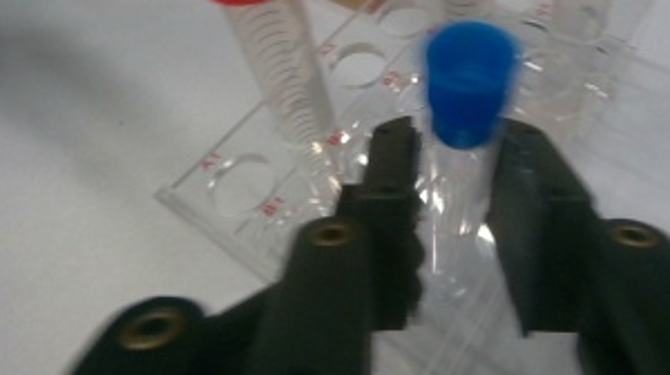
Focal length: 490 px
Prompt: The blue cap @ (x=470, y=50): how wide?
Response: 1.0 cm

